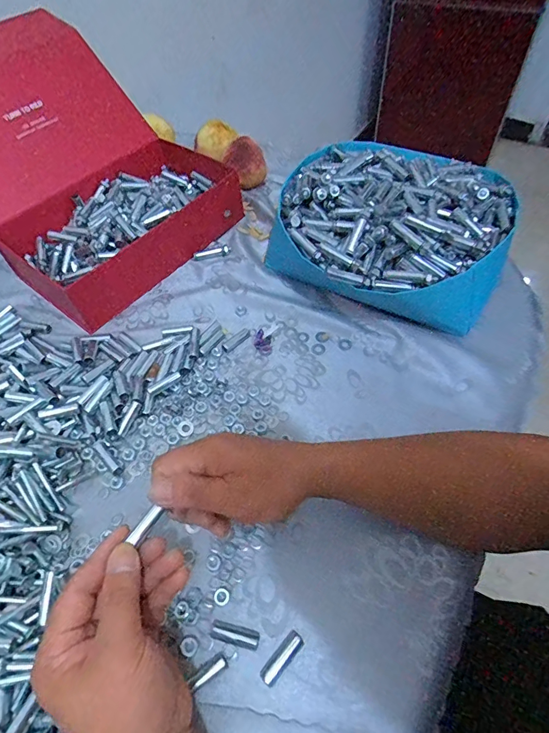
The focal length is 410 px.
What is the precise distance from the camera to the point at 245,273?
0.569 m

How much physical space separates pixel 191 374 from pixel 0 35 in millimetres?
560

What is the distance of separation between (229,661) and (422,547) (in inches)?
7.25

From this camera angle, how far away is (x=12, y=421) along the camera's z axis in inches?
16.60

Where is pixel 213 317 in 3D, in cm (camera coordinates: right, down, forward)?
(-7.8, -6.3, 52.3)

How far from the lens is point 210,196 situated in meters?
0.582

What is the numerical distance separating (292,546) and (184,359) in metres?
0.237

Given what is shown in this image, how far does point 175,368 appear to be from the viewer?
0.471 m

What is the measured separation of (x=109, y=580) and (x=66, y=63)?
2.291 ft

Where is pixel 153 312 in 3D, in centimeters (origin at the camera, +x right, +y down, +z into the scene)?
(-15.7, -7.0, 53.3)

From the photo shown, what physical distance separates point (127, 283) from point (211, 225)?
5.90 inches

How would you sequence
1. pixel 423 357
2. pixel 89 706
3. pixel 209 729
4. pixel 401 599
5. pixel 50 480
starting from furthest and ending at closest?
1. pixel 423 357
2. pixel 50 480
3. pixel 401 599
4. pixel 209 729
5. pixel 89 706

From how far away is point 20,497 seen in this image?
0.376 metres

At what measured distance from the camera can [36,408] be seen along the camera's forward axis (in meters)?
0.426

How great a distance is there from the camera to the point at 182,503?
11.38 inches

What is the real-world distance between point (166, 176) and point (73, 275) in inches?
9.04

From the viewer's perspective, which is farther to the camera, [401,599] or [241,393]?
[241,393]

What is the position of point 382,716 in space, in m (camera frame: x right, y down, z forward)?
(0.079, 0.254, 0.297)

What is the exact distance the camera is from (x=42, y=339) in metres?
0.508

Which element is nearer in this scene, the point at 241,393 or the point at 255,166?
the point at 241,393

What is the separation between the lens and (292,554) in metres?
0.362

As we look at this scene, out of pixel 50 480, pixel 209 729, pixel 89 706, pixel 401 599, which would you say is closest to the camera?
pixel 89 706
